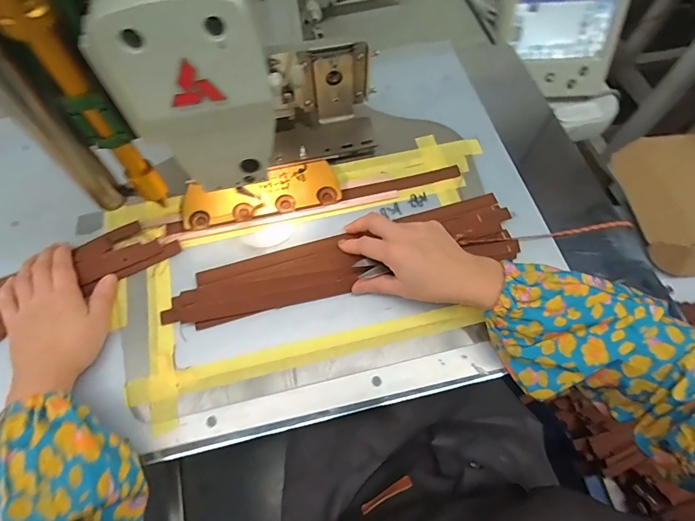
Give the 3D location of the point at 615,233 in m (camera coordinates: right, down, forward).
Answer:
(0.308, -0.031, 0.452)

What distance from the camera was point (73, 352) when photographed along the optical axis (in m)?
0.365

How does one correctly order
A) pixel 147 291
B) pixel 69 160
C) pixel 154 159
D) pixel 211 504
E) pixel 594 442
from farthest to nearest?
pixel 211 504 > pixel 594 442 > pixel 147 291 > pixel 154 159 > pixel 69 160

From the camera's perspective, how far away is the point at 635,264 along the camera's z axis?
43.7 centimetres

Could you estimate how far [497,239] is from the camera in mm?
443

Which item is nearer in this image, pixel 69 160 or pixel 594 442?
pixel 69 160

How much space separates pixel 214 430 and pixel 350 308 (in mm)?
174

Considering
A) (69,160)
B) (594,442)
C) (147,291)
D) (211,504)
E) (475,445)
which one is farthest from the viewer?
(211,504)

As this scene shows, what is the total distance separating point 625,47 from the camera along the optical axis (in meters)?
1.666

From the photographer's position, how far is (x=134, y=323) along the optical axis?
1.339ft

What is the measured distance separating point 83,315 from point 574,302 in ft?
1.501

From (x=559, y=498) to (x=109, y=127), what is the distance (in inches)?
17.90

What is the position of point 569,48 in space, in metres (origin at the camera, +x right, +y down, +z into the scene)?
(0.368, -0.352, 0.654)

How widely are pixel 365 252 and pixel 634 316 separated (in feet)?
0.790

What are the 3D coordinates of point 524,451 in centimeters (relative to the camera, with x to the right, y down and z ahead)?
(24.1, 26.0, 53.8)

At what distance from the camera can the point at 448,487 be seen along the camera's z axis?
1.605 ft

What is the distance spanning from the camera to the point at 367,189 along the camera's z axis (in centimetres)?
47.9

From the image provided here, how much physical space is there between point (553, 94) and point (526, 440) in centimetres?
58.2

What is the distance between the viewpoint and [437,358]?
393 millimetres

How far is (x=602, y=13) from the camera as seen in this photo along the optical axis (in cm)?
62.1

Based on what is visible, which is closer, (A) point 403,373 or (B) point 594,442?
(A) point 403,373

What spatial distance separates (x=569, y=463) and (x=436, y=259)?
0.545 metres

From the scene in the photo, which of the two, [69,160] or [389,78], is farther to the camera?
[389,78]
